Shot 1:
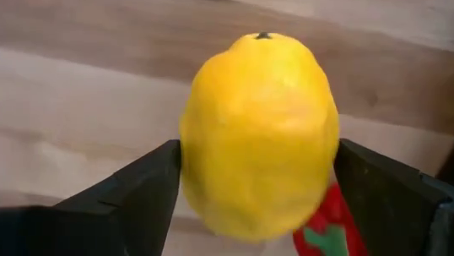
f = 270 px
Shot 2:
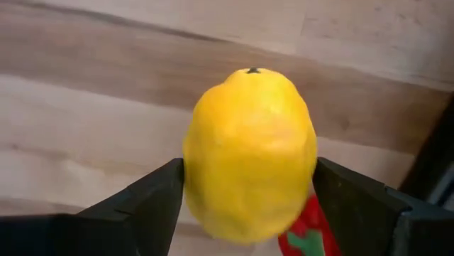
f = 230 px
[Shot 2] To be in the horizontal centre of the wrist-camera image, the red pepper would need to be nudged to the left.
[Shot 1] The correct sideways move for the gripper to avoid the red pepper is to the left.
